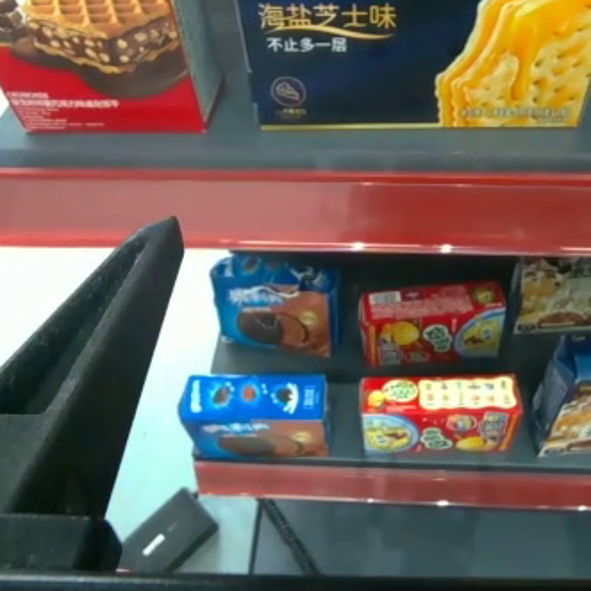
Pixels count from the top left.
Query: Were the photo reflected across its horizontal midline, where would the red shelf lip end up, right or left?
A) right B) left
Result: A)
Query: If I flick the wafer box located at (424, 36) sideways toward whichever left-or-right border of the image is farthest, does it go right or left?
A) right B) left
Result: B)
